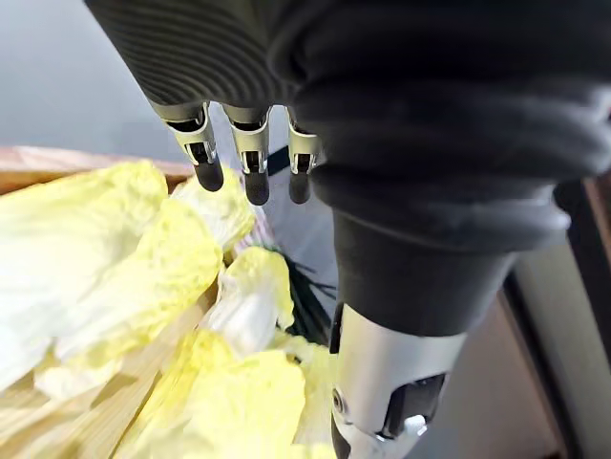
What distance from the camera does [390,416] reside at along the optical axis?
0.265 ft

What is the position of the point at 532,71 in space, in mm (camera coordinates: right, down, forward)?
(32, -25, 42)

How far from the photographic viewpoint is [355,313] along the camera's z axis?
0.239 ft

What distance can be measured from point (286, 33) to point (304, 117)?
0.01 m

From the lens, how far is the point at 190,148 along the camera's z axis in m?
0.15

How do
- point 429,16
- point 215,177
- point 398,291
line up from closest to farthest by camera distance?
point 429,16, point 398,291, point 215,177

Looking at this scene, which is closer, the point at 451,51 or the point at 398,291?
the point at 451,51

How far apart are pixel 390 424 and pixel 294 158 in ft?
0.44

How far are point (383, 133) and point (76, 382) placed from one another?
0.497 ft

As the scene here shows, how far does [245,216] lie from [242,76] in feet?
0.87

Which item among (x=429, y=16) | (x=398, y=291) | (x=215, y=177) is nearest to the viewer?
(x=429, y=16)

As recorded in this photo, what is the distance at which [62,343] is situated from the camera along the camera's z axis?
11.3cm

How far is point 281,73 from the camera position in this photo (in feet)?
0.20

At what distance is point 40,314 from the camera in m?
0.11

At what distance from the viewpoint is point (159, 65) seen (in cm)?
8.0

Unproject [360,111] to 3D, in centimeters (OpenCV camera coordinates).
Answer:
(0.8, -2.3, 5.1)

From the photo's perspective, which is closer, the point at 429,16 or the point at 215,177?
the point at 429,16

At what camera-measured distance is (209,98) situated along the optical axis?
97 millimetres

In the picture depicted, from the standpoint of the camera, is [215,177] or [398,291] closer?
[398,291]

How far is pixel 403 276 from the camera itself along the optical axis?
0.06 m

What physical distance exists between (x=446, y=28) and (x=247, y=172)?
15.3 centimetres

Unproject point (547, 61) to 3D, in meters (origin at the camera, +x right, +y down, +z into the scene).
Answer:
(0.034, -0.026, 0.041)
